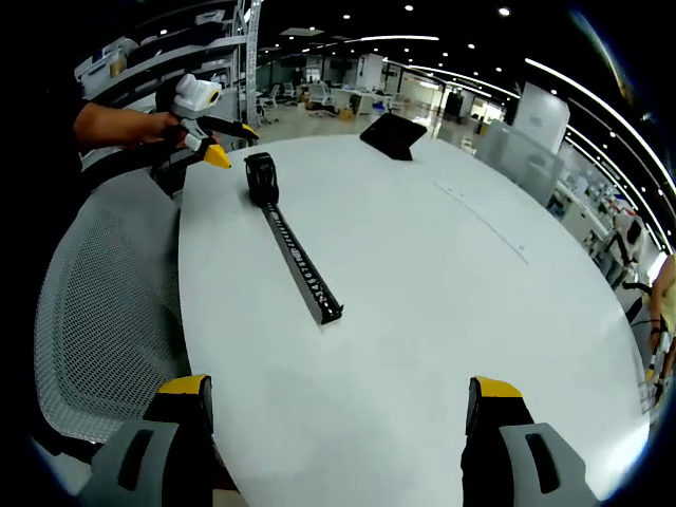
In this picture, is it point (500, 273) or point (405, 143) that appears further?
point (405, 143)

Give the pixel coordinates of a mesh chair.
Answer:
[96, 306]

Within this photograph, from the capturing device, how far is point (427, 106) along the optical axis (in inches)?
164.58

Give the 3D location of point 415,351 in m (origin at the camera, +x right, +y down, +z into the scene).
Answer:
(0.082, 0.088, 0.222)

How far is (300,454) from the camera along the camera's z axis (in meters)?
0.144

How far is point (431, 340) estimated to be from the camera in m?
0.231

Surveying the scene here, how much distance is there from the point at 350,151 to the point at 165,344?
642mm

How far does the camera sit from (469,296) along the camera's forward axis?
0.280 meters

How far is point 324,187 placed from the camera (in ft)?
1.407

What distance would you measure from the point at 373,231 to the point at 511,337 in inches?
10.59

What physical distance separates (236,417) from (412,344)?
196mm

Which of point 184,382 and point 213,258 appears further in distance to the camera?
point 213,258

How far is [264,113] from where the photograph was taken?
366.0 cm

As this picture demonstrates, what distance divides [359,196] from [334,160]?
197 millimetres

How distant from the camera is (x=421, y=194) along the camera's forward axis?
0.460 m

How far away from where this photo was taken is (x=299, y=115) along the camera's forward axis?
12.262 ft

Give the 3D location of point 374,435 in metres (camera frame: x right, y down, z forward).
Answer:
(0.031, 0.151, 0.162)
